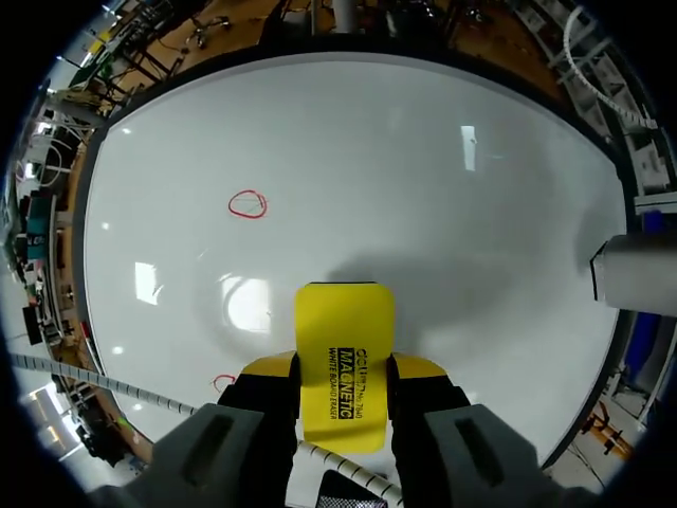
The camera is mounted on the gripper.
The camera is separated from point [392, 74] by 14 cm.
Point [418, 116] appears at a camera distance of 14 cm.
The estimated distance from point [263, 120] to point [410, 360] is 19 cm.
